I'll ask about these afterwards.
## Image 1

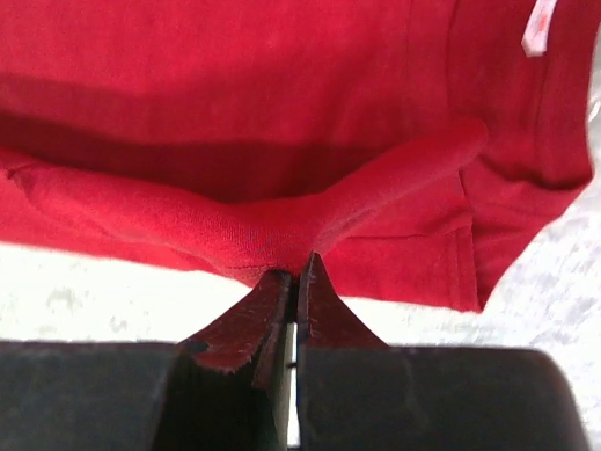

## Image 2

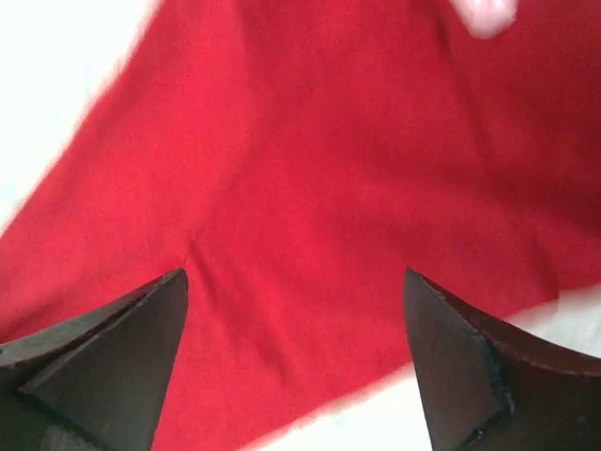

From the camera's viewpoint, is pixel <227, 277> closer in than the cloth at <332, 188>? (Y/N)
N.
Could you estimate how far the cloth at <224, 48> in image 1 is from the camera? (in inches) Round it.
9 inches.
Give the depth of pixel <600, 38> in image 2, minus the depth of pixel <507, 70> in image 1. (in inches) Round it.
-2 inches.
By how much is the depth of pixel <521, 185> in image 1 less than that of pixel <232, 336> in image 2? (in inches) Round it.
2 inches.
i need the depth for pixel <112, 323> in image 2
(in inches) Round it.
4 inches.
